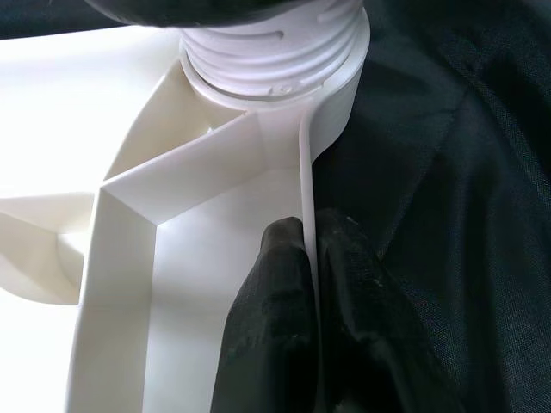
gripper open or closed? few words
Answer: mostly closed, fingers nearly together
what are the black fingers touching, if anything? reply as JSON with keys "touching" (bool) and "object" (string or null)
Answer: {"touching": true, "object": "thin wall of a white plastic piece with compartments"}
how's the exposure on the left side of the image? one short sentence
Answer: The left side is very bright, with white areas washed out.
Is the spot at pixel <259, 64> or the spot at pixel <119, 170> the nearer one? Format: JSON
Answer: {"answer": "spot at pixel <259, 64>"}
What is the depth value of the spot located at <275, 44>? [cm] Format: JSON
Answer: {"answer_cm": 8.9}
